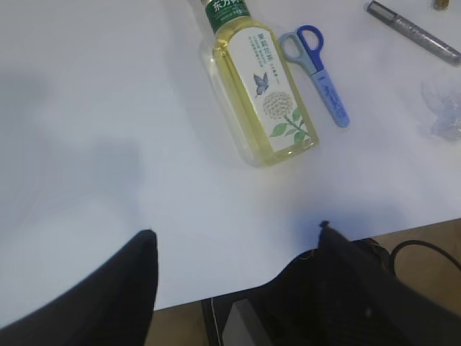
The camera is separated from the scissors seen at (310, 60) by 39.7 centimetres.
In gripper coordinates, the offset from the fingertips to the bottle seen at (260, 86) is 2.4 centimetres to the right, 1.9 centimetres up and 23.2 centimetres forward.
Pointing the fingers straight at the scissors seen at (310, 60) calls for a shift of 8.4 centimetres to the right and 3.5 centimetres up.
To point right at the silver glitter glue stick seen at (400, 24), I need to shift 19.1 centimetres to the right and 7.1 centimetres up.
The forward distance from the fingertips along the gripper's axis to the silver glitter glue stick seen at (400, 24) is 34.1 centimetres.
